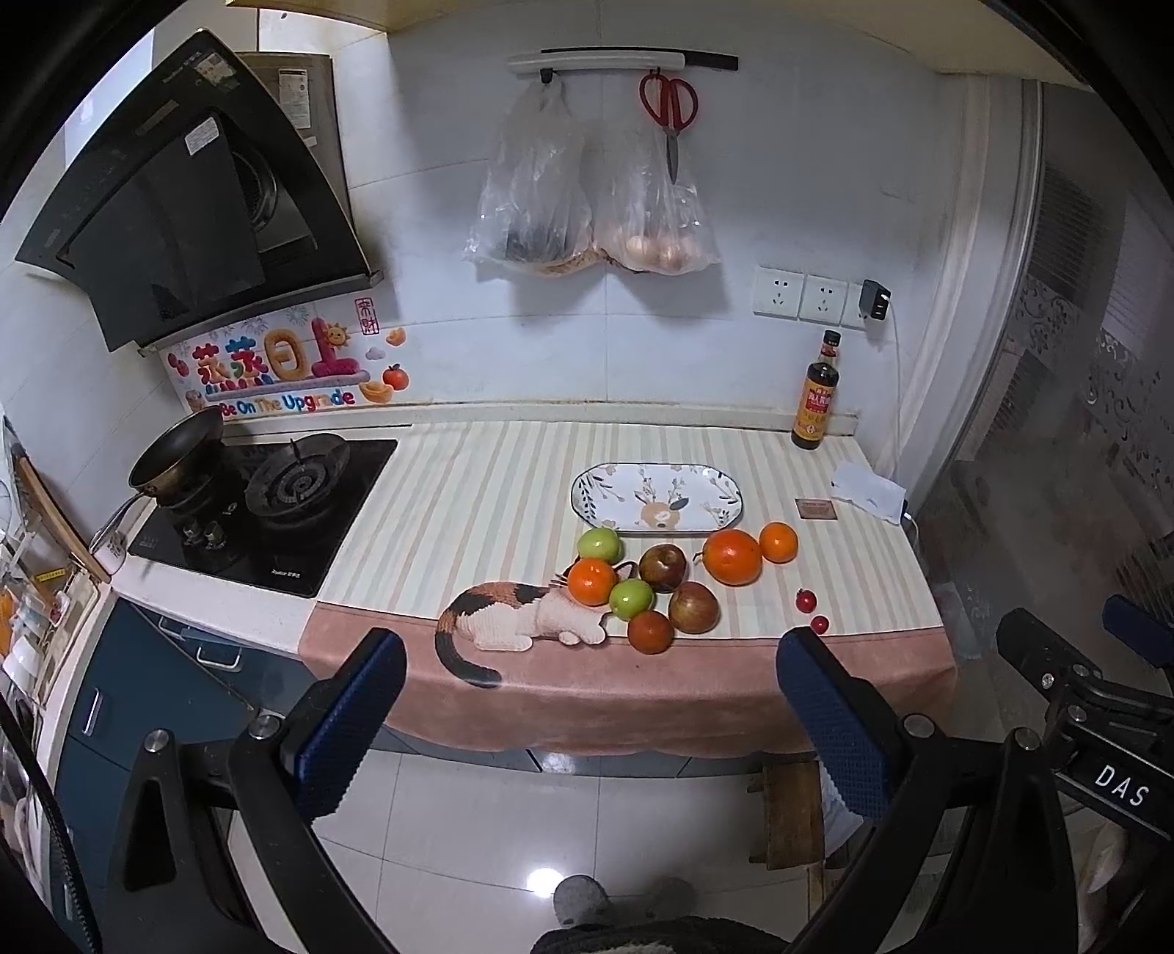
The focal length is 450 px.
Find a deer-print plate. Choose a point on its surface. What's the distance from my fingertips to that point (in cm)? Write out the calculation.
Where the fingertips would meet: pixel (589, 615), depth ≈ 13.1 cm
Deer-print plate: pixel (629, 498), depth ≈ 73.1 cm
Forward = object depth - fingertip depth = 73.1 - 13.1 = 60.0 cm
Right of the fingertips ≈ 6.5 cm
Down from the fingertips ≈ -3.4 cm
Distance = √(forward² + right² + down²) = √(60.0² + 6.5² + (-3.4)²) = 60.4 cm
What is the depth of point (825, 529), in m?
0.675
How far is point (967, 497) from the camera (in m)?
0.632
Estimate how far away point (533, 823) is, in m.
0.960
